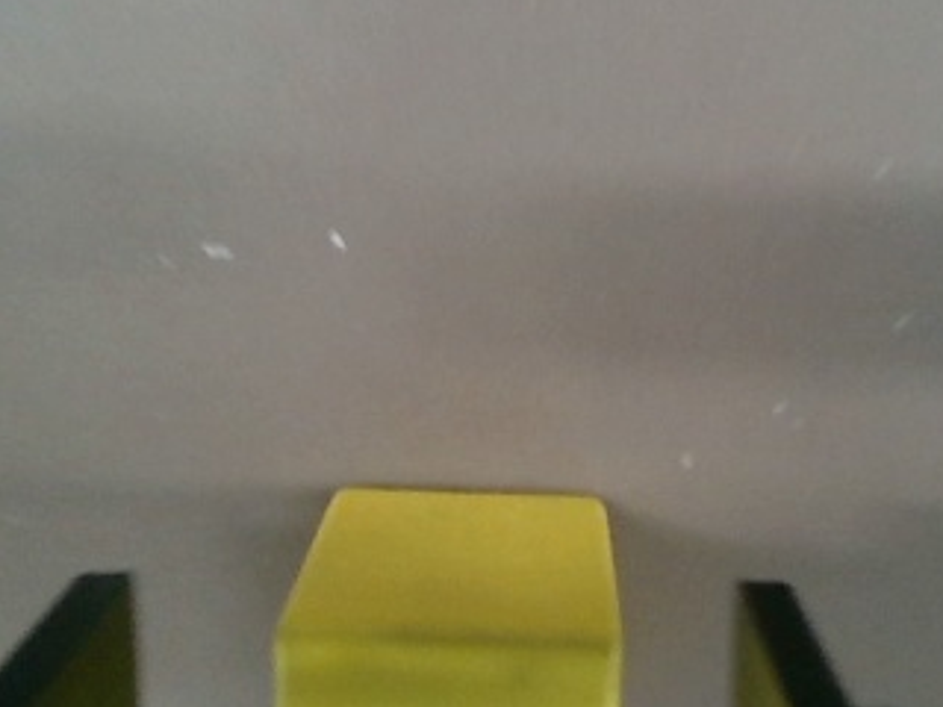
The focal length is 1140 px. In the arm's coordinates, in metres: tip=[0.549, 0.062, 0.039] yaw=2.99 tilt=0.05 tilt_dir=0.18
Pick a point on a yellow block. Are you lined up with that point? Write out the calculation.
Yellow block: at (449, 684)
Where the gripper would land: (445, 619)
Offset right in the image ~ 0.001 m
Offset up in the image ~ -0.005 m
Image right, in the arm's axes = (cos(yaw), sin(yaw)) = (cos(2.99), sin(2.99)) = (-0.989, 0.151)
Image up, in the arm's axes = (-sin(yaw), cos(yaw)) = (-0.151, -0.989)
Move = offset right * image right + offset up * image up = 0.001 * (-0.989, 0.151) + (-0.005) * (-0.151, -0.989) = (0.000, 0.005) m
Target = tip + move = (0.549, 0.062) + (0.000, 0.005) = (0.549, 0.067) m
Distance to move = sqrt(0.000**2 + 0.005**2) = 0.005 m
Lined up (within 0.02 m)? 0.005 < 0.02, so yes
